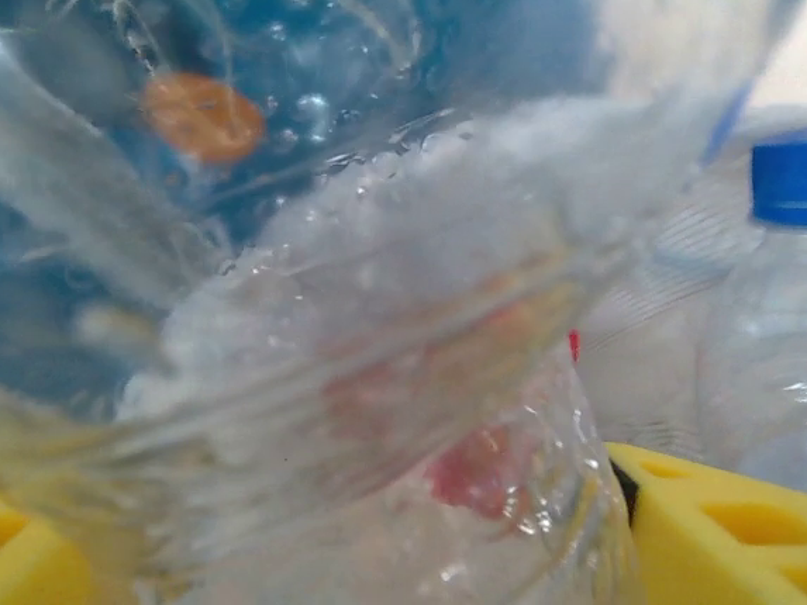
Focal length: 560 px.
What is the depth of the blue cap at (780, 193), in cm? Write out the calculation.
Physical size ≈ 1.9 cm
Opposite edges: (780, 139), (780, 224)
Size in pixels = 224 − 139 = 85 px
Depth = focal length × physical size ÷ size in pixels = 560 × 1.9 ÷ 85 = 12.5 cm
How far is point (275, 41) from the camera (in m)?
0.24
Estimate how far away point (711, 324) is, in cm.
18.4
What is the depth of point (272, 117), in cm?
26.4
